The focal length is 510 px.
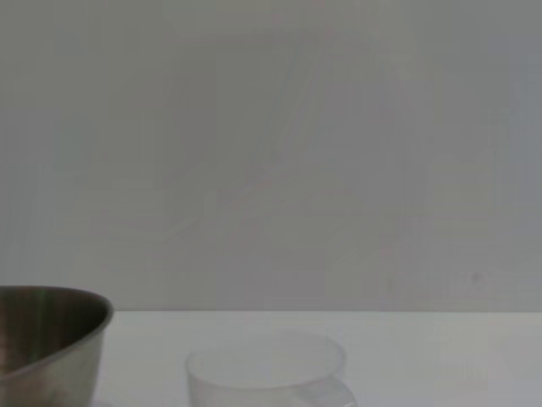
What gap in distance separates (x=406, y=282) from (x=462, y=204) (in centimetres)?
10.2

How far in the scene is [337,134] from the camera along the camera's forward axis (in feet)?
1.762

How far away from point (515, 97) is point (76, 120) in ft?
1.493

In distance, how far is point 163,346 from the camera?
0.487 metres

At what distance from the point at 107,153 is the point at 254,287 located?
218 millimetres

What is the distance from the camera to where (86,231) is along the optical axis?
1.895 ft

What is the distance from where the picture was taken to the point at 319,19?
52.0cm

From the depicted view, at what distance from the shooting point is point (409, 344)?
18.54 inches

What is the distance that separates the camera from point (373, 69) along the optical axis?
523 millimetres

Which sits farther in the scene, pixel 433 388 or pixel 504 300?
pixel 504 300

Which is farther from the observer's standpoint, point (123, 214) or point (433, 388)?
point (123, 214)

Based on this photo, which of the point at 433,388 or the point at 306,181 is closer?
the point at 433,388

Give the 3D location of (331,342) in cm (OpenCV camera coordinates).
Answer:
(5.1, 12.9, 48.3)

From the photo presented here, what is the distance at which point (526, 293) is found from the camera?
55.0 centimetres

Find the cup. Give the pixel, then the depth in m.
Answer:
(267, 368), 0.428 m

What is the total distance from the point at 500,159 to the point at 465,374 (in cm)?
23.1

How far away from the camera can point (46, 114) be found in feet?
1.835

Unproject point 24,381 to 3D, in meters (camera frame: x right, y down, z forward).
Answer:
(-0.099, 0.070, 0.203)
